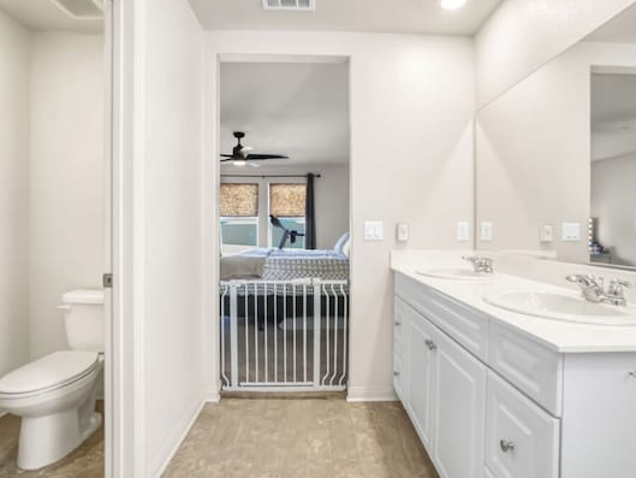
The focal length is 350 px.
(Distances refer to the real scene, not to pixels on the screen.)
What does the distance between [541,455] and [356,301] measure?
1482 millimetres

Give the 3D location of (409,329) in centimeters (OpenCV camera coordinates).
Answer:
(50, 49, 193)

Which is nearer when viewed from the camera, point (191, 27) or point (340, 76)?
point (191, 27)

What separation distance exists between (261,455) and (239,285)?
3.47 ft

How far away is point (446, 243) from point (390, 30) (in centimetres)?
142

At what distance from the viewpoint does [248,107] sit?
3.85 meters

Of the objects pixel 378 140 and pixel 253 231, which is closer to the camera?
pixel 378 140

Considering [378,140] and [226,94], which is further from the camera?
[226,94]

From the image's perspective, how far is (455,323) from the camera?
134 cm

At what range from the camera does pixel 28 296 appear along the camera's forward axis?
7.52 ft

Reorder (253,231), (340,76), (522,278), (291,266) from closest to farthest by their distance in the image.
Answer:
(522,278)
(340,76)
(291,266)
(253,231)

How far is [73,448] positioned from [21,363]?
2.66 ft

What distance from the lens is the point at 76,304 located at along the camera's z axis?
207 cm

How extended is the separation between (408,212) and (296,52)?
1.25 m

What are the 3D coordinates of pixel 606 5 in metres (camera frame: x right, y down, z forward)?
(1.08, -0.87, 1.28)

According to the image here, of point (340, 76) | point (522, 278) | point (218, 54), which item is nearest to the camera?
point (522, 278)

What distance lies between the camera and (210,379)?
230 centimetres

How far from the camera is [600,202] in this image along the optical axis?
133cm

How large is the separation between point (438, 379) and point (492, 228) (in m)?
1.08

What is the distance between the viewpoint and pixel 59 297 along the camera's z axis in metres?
2.30

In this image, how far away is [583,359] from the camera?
0.79 metres

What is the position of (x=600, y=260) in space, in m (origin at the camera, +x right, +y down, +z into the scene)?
(1.10, 0.08, 1.35)

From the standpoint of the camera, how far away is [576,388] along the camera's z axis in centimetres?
79
